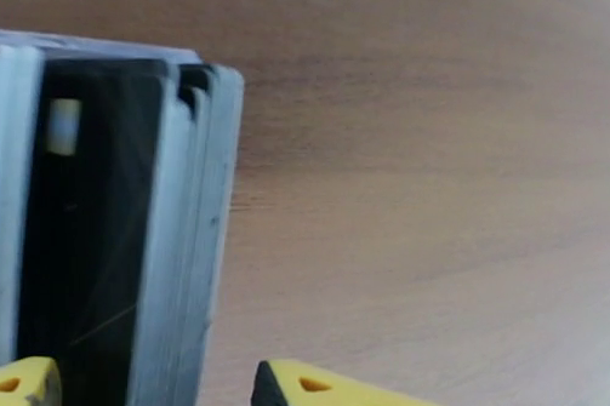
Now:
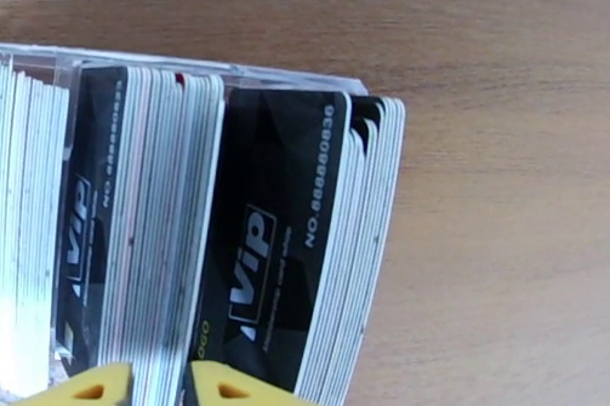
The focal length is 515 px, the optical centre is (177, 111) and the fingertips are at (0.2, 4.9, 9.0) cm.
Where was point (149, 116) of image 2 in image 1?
out of view
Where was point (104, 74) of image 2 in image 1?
out of view
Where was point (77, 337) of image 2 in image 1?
out of view
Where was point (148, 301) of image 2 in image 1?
out of view
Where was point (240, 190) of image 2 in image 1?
[65, 177]
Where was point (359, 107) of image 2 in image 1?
[188, 75]
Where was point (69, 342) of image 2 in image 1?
out of view
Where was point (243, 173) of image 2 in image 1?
[66, 158]
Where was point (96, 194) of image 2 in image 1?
out of view
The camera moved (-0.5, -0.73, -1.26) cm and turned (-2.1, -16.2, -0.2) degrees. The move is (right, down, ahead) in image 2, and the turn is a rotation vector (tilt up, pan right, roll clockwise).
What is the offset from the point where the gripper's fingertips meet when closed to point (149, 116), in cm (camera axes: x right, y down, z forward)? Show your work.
Same point in image 1: out of view, so can't triangulate
Depth ≈ 10.6 cm
Right of the camera = (x - centre x) × depth / focal length = (149 - 177) × 10.6 / 515 = -0.6 cm
Down from the camera = (y - centre y) × depth / focal length = (116 - 111) × 10.6 / 515 = 0.1 cm
From the fingertips = (right, down, depth) - fingertips = (-0.6, 0.1, 10.6) - (0.2, 4.9, 9.0) = (-0.8, -4.8, 1.6) cm
Between the fingers? no
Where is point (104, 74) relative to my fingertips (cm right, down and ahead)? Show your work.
Same point in image 1: out of view, so can't triangulate
Depth ≈ 11.0 cm
Right of the camera = (x - centre x) × depth / focal length = (104 - 177) × 11.0 / 515 = -1.6 cm
Down from the camera = (y - centre y) × depth / focal length = (74 - 111) × 11.0 / 515 = -0.8 cm
From the fingertips = (right, down, depth) - fingertips = (-1.6, -0.8, 11.0) - (0.2, 4.9, 9.0) = (-1.8, -5.7, 2.0) cm
Between the fingers? no
